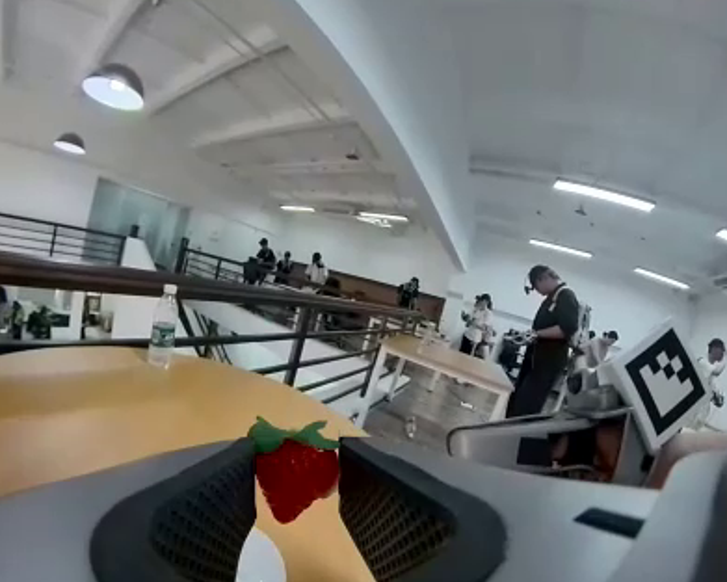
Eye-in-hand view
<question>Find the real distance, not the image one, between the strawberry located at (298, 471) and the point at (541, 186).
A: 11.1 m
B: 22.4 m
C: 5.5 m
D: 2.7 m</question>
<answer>C: 5.5 m</answer>
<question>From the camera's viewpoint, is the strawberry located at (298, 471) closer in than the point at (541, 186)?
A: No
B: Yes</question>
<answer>B: Yes</answer>
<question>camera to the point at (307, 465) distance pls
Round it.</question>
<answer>0.1 m</answer>
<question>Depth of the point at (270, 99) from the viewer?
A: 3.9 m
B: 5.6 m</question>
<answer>A: 3.9 m</answer>
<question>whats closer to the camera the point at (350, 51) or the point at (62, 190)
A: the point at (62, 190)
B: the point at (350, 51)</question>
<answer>B: the point at (350, 51)</answer>
